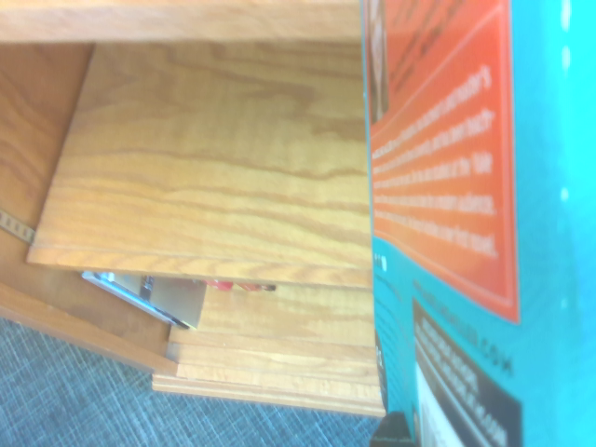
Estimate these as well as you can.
please estimate depth for the surface at <103, 17>
I need it in inches. Answer in a sentence. The surface at <103, 17> appears at a camera distance of 8 inches.
How far off is the surface at <75, 332> from whoever took this picture, in inches? Answer in a sentence. By my estimate, the surface at <75, 332> is 24 inches from the camera.
The surface at <28, 198> — depth, in inches? Answer in a sentence. The distance from the camera to the surface at <28, 198> is 22 inches.
Please tell me the depth of the surface at <256, 427> as seen from the camera. I need it in inches. Tell me briefly. The depth at the surface at <256, 427> is 37 inches.
Looking at this photo, what's the depth of the surface at <2, 331>, in inches? Answer in a sentence. Looking through the camera, the surface at <2, 331> is about 42 inches away.
Along the viewing direction, how far away is the surface at <310, 429>, in inches? Answer in a sentence. The surface at <310, 429> has a depth from the camera of 36 inches.
The surface at <75, 332> from the surface at <310, 429>, distance, in inches? Answer in a sentence. The surface at <310, 429> lies at a distance from the surface at <75, 332> of about 18 inches.
